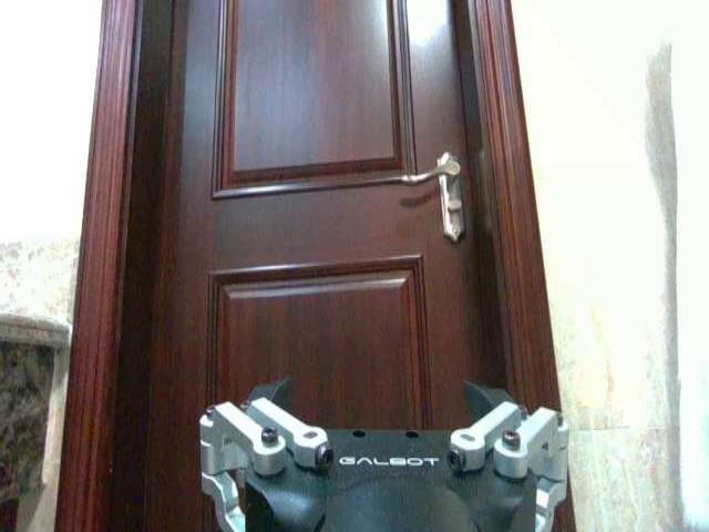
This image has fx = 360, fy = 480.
Query: how far the spot at pixel x=146, y=149 from the spot at pixel x=339, y=123
Use inches. Number only.
Result: 15.9
Query: Which is at less depth: the spot at pixel x=68, y=368 or the spot at pixel x=146, y=149?
Result: spot at pixel x=68, y=368
Query: Estimate, in the real 3D scene, the distance from the spot at pixel x=68, y=368 to the spot at pixel x=315, y=121. Use inches. Number only.
Result: 22.9
Query: Give me the range from the camera to the spot at pixel x=234, y=249. Use inches. Number only.
Result: 30.3
Query: Please report the distance between the lens and the spot at pixel x=339, y=123. Use inches. Number only.
Result: 32.0
Query: Which one is closer to the lens, the spot at pixel x=188, y=495 or the spot at pixel x=315, y=121, in this image?
Result: spot at pixel x=188, y=495
Query: distance camera the spot at pixel x=229, y=177
Use inches. Number only.
Result: 31.3
